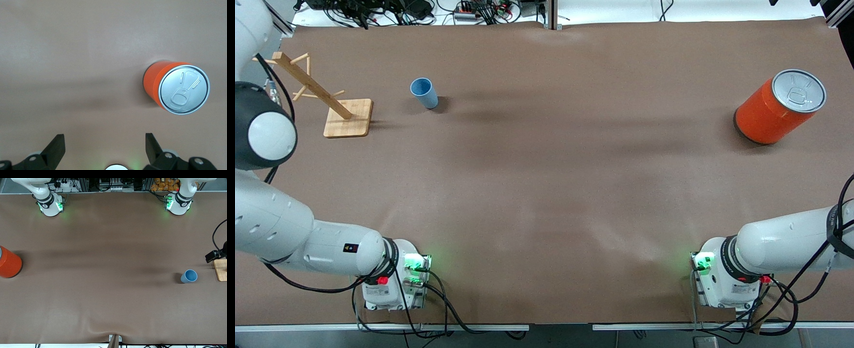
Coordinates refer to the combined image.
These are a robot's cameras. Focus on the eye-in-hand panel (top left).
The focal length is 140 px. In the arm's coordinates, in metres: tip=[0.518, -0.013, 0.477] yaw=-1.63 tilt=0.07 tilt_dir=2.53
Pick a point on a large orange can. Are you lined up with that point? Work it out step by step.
Large orange can: pixel (175, 86)
Where the gripper would land: (115, 79)
Offset right in the image: about 0.201 m
Offset up in the image: about 0.004 m
Image right, in the arm's axes = (cos(yaw), sin(yaw)) = (cos(-1.63), sin(-1.63)) = (-0.059, -0.998)
Image up, in the arm's axes = (-sin(yaw), cos(yaw)) = (0.998, -0.059)
Move = offset right * image right + offset up * image up = 0.201 * (-0.059, -0.998) + 0.004 * (0.998, -0.059) = (-0.008, -0.201) m
Goal = tip + move = (0.518, -0.013) + (-0.008, -0.201) = (0.510, -0.214) m
Distance to move = sqrt((-0.008)^2 + (-0.201)^2) = 0.201 m
Lined up (within 0.02 m)? 0.201 >= 0.02, so no
